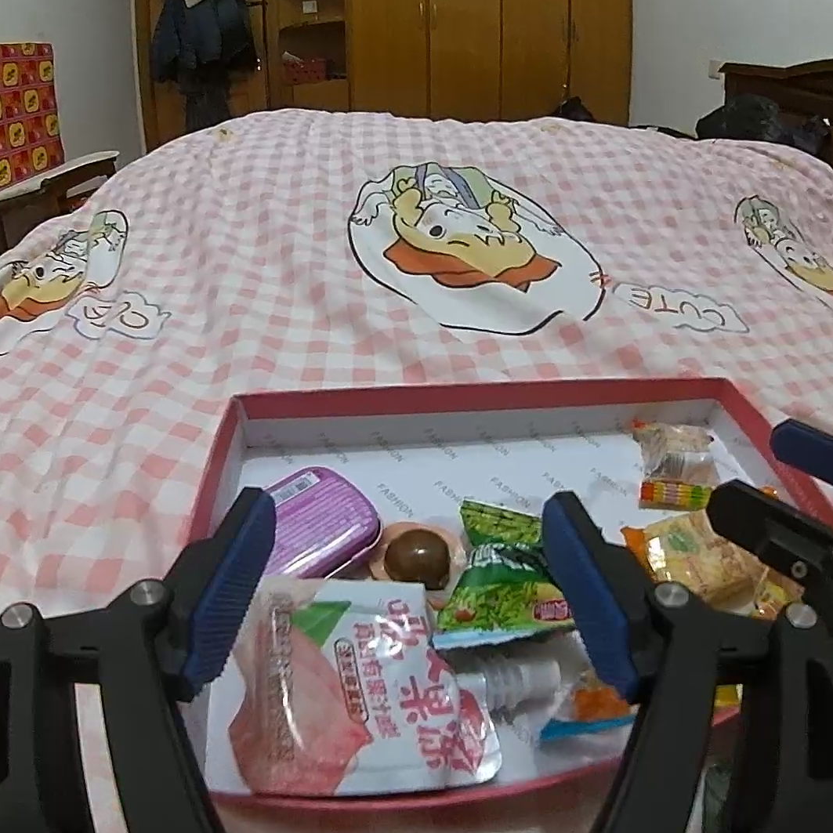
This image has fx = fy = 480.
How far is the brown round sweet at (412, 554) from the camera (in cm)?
18.2
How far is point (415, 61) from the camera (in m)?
2.108
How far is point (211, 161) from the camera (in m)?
0.595
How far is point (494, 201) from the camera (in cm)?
56.3
